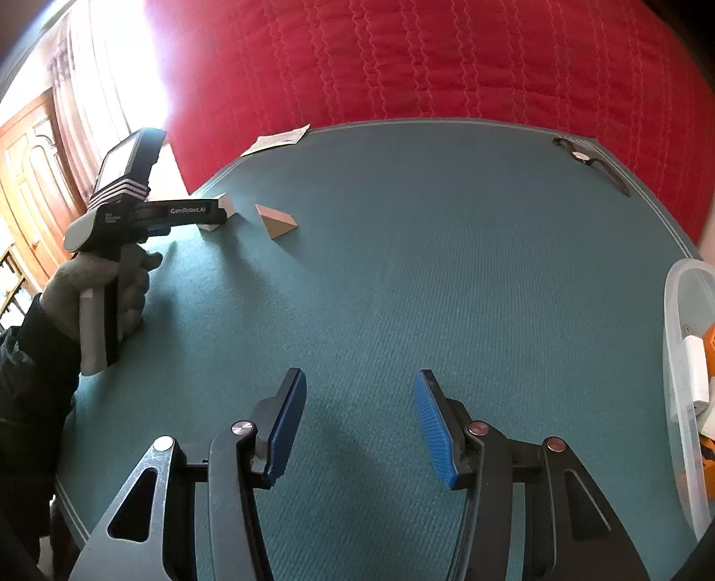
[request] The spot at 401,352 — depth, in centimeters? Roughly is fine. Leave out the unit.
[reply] 14
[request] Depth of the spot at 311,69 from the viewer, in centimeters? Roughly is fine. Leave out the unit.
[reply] 44
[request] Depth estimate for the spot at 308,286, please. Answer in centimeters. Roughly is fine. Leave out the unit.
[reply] 19
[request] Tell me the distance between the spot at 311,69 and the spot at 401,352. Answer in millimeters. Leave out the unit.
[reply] 632
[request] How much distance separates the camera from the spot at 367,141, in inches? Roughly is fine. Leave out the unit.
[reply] 15
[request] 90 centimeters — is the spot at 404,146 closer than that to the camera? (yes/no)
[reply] yes
